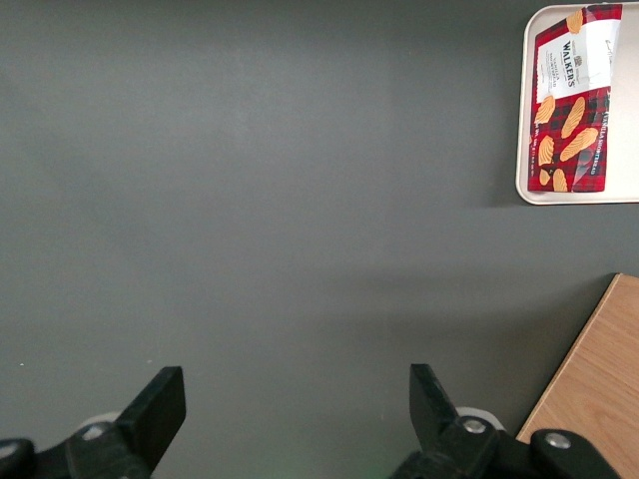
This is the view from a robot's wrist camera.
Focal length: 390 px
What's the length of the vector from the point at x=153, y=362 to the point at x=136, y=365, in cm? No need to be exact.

Roughly 3 cm.

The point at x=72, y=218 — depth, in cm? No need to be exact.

59 cm from the camera.

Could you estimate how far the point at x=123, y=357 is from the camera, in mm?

The camera is 629 mm from the point at x=123, y=357.

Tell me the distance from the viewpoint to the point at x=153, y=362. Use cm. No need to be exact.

63 cm or so.

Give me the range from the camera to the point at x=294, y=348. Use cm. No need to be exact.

It's about 62 cm away.

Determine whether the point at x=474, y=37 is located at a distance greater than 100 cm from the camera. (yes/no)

No.

